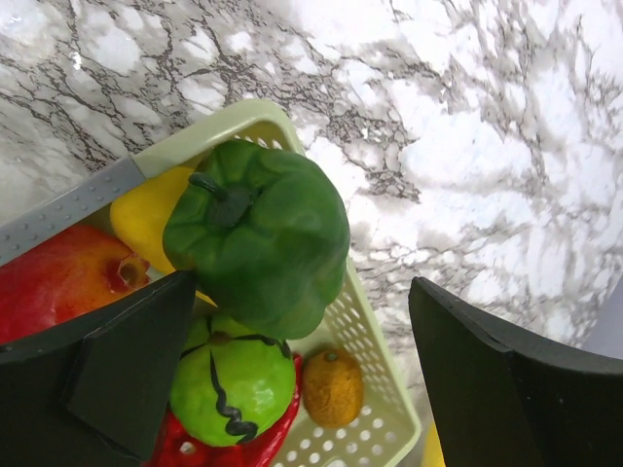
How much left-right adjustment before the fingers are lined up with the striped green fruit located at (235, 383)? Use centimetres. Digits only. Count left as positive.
3.6
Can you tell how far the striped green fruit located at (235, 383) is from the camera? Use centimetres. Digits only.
20.5
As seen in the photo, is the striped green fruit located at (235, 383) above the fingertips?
no
